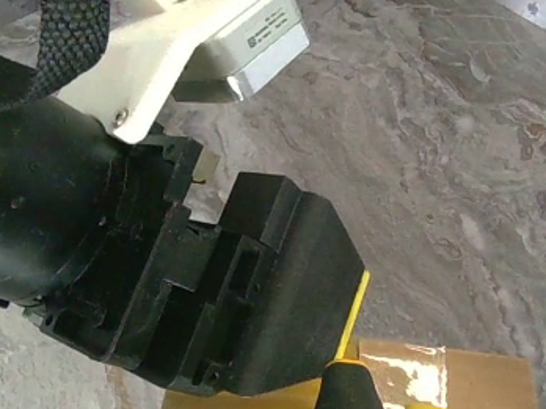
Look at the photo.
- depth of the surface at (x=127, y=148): 17.9 cm.
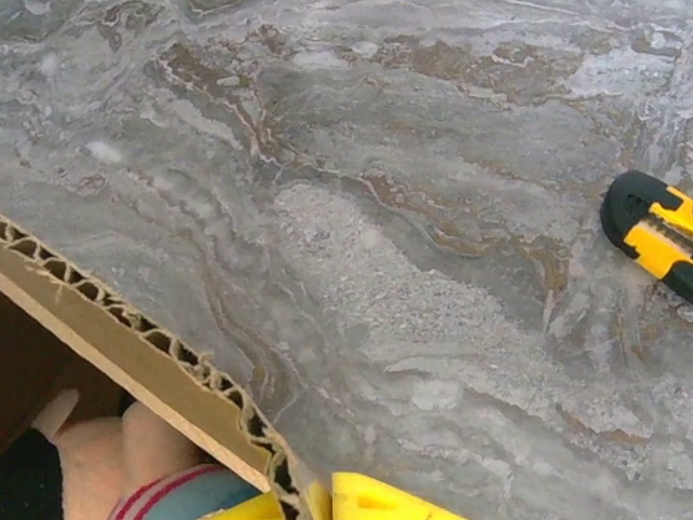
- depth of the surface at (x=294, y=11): 40.5 cm.
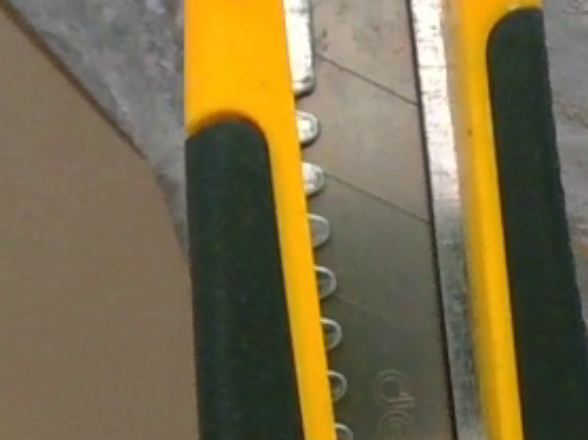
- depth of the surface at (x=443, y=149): 7.8 cm.
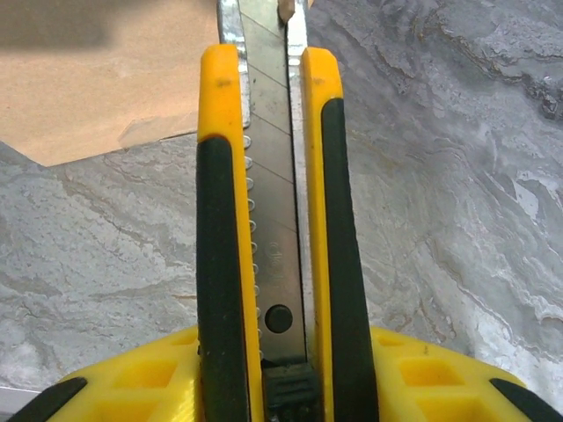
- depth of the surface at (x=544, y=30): 32.7 cm.
